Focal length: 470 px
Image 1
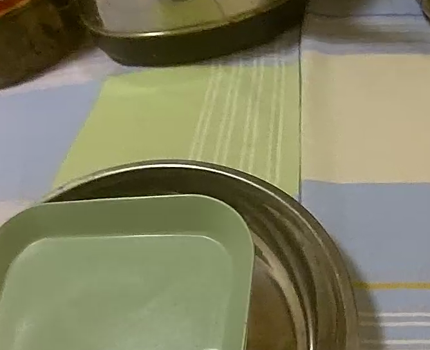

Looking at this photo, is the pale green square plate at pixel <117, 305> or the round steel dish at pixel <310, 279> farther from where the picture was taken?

The round steel dish.

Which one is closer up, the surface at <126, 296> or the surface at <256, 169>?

The surface at <126, 296>.

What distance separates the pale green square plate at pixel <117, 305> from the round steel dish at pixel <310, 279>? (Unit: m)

0.087 m.

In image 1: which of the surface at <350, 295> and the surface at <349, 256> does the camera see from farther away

The surface at <349, 256>.

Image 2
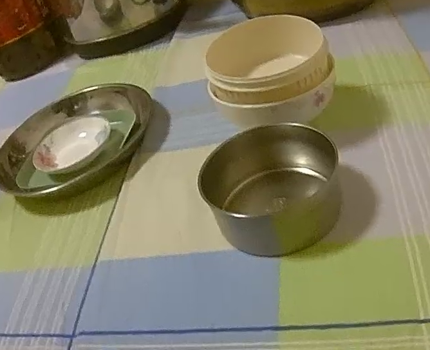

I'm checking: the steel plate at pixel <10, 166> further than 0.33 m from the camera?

Yes.

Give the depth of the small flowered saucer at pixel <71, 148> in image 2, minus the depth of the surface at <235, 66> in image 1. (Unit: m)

0.192 m.

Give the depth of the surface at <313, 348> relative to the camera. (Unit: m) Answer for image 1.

0.189 m.

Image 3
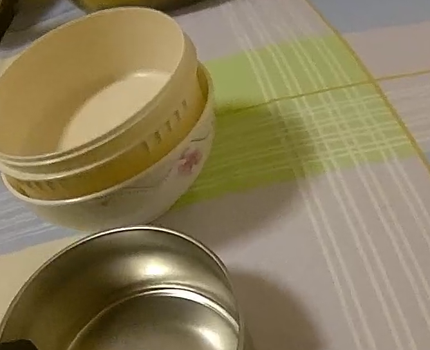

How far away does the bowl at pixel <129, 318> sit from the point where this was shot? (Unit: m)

0.197 m.

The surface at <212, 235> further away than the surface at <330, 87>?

No.

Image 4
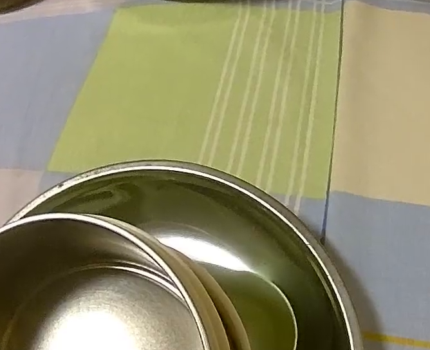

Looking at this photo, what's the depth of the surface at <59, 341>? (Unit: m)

0.164 m.

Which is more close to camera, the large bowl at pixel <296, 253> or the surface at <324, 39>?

The large bowl at pixel <296, 253>.

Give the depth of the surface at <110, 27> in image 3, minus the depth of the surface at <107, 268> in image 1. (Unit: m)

0.082 m.

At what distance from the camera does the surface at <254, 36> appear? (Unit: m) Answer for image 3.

0.401 m.

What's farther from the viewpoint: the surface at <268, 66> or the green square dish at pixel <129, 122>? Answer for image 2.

The green square dish at pixel <129, 122>.

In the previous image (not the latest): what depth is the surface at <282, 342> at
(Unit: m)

0.210 m.

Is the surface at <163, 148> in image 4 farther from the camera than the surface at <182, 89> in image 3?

Yes.

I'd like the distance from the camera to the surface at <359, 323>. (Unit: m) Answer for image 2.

0.306 m.

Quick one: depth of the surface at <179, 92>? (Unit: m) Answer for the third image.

0.218 m.

